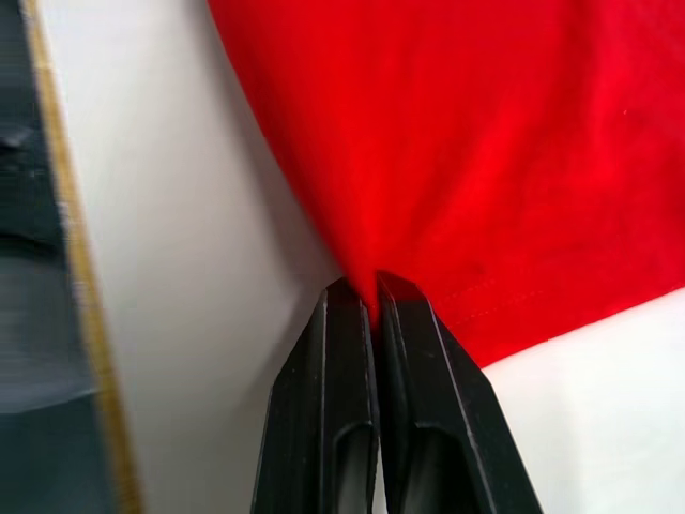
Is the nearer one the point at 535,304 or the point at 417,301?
the point at 417,301

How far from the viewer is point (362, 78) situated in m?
0.107

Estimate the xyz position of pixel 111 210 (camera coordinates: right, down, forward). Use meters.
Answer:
(-0.053, -0.010, 0.096)

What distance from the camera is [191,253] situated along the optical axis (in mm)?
97

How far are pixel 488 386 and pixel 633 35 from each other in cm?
13.6

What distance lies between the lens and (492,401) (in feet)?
0.203

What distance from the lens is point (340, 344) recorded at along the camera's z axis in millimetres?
67

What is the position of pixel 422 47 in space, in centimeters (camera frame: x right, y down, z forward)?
(2.2, -5.7, 11.5)

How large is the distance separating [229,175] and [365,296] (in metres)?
0.049

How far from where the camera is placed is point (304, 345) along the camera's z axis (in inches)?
2.76

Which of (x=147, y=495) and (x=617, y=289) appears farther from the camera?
(x=617, y=289)

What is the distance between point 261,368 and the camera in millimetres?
91

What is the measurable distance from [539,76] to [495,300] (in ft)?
0.229

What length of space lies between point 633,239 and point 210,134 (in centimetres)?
11.5

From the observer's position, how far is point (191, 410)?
0.085 meters

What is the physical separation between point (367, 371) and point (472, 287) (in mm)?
47

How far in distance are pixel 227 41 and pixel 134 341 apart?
0.079 m

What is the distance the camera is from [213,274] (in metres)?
0.096

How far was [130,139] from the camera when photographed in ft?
0.338

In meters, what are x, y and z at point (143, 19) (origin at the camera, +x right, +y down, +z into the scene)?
(-0.058, -0.069, 0.121)
